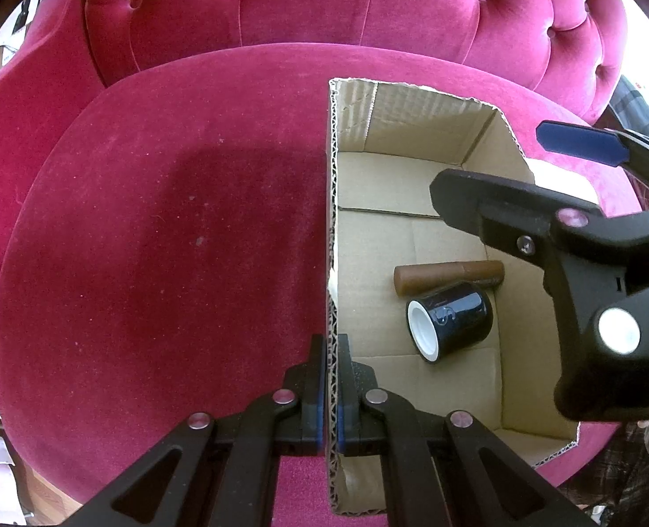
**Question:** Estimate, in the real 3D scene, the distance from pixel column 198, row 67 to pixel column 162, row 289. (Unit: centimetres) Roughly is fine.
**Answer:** 30

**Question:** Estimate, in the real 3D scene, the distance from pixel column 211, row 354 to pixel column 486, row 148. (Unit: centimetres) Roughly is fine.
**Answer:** 22

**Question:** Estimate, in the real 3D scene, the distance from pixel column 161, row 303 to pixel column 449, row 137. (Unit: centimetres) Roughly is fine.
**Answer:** 22

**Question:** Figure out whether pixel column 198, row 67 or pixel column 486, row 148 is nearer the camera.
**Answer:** pixel column 486, row 148

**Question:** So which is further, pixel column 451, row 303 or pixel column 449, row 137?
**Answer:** pixel column 449, row 137

